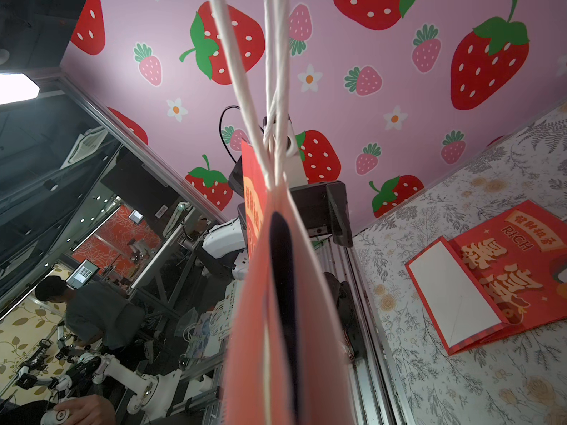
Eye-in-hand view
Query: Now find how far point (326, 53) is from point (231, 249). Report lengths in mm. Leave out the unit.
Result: 509
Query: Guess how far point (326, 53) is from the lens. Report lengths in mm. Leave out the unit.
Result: 605
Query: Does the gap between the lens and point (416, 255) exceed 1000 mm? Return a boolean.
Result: false
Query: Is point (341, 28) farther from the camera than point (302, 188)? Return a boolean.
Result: true
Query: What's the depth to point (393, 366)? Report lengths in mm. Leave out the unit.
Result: 495
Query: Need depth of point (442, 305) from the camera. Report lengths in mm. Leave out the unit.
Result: 496
